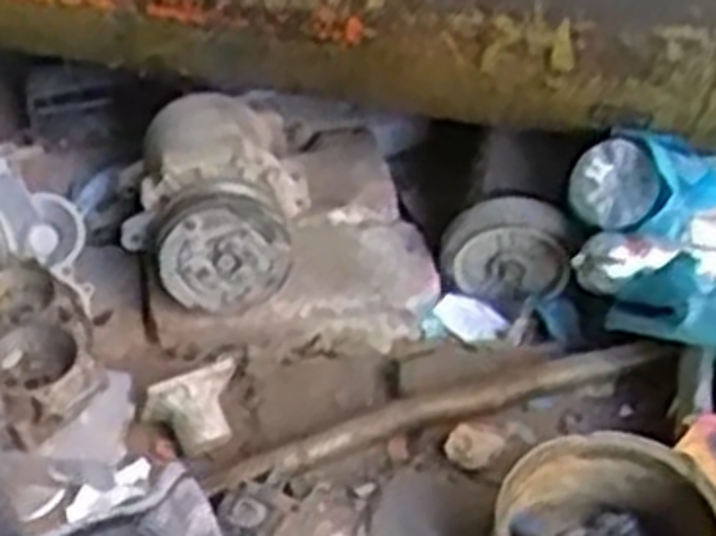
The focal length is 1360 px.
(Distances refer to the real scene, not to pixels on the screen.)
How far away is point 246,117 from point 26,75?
0.762ft

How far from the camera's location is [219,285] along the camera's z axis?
3.306ft

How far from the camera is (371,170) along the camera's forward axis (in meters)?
1.166

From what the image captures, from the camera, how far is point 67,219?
3.402 ft

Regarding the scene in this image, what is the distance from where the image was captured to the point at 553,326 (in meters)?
1.107

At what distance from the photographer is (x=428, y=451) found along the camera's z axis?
0.997 metres

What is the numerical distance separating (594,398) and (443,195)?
21.5cm

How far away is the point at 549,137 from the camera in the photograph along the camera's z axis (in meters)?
1.041

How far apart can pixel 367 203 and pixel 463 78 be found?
0.642 feet

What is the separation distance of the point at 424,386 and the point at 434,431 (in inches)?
2.03

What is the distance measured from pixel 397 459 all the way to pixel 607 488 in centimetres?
15.5

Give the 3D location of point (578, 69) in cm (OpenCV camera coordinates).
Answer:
(15.9, -14.3, 99.4)

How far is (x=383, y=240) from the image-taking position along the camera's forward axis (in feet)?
3.712

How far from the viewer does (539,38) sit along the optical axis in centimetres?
94.9

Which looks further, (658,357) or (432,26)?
(658,357)

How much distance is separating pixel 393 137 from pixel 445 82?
0.638ft

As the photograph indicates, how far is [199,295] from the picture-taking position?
1.014 metres

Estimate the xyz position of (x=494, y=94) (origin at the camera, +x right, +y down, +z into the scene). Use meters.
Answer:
(0.099, -0.125, 0.993)

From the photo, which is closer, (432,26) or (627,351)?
(432,26)

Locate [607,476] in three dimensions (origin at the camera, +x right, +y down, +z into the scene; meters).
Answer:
(0.173, 0.145, 0.937)
